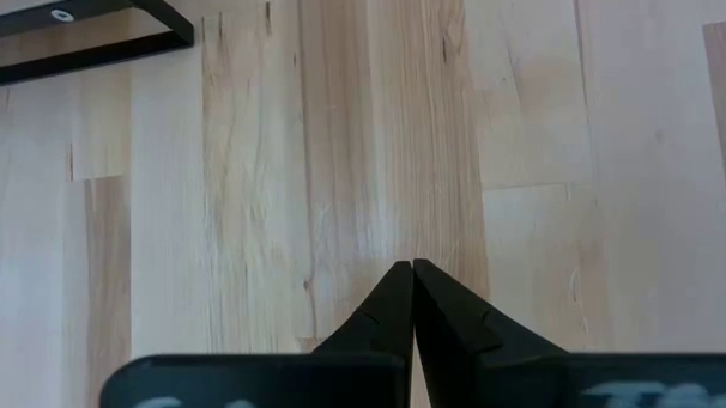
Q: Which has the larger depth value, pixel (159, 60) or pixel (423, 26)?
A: pixel (159, 60)
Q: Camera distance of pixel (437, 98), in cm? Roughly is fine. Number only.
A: 17
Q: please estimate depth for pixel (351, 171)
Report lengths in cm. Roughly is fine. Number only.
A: 18
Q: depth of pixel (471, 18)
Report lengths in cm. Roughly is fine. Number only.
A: 17
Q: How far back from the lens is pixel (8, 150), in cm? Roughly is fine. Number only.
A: 23
